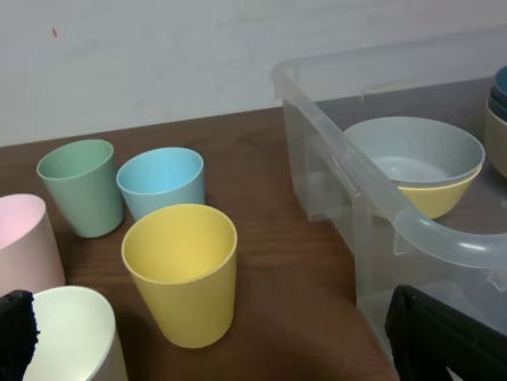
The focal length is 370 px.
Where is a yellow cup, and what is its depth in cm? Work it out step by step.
Pixel: (180, 243)
Edge pixels: (176, 343), (180, 205)
Size in the image = sqrt((180 - 176)^2 + (343 - 205)^2) = 138 px
True size ≈ 9.9 cm
Depth = focal length * true size / size in the image = 370 * 9.9 / 138 = 26.5 cm
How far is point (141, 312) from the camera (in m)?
0.30
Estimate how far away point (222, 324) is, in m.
0.26
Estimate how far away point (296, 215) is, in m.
0.38
